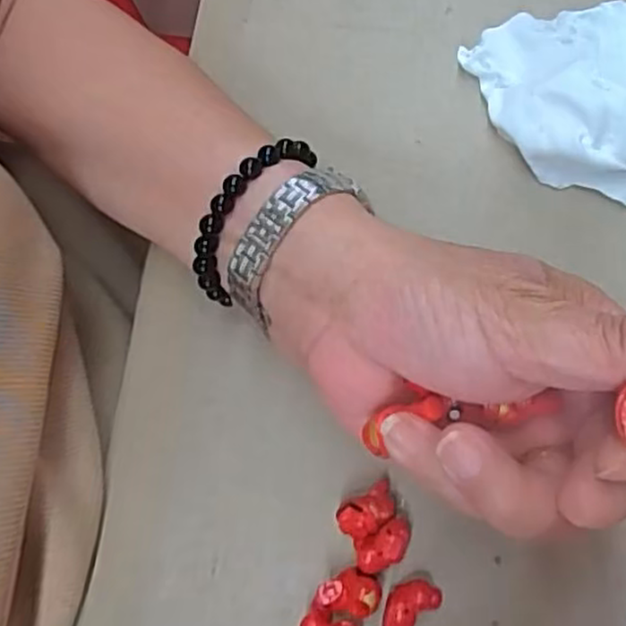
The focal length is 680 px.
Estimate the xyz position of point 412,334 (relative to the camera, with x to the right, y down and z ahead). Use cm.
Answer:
(3.1, 0.5, 20.4)

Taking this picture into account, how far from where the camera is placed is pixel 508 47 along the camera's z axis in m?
0.272

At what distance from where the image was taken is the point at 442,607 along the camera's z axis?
27.6cm

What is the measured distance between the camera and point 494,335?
193mm

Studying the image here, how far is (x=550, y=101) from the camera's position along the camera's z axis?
253mm

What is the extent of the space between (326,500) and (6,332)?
12.7 centimetres

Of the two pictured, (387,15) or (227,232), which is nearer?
(227,232)

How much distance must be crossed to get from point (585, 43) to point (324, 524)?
217 millimetres

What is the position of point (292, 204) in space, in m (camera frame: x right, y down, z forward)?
(-0.006, -0.039, 0.240)

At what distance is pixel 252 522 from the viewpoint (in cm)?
29.4

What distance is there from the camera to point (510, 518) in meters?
0.201

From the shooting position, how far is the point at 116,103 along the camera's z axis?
0.278m

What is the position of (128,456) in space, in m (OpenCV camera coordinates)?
(-0.066, 0.049, 0.312)

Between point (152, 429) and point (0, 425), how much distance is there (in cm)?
6.2

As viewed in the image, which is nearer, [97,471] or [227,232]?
[227,232]

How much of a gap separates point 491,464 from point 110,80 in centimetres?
20.5

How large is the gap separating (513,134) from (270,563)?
0.186 m

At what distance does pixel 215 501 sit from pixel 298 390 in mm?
49

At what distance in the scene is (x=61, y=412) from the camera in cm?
30.3

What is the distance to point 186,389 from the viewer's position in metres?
0.307
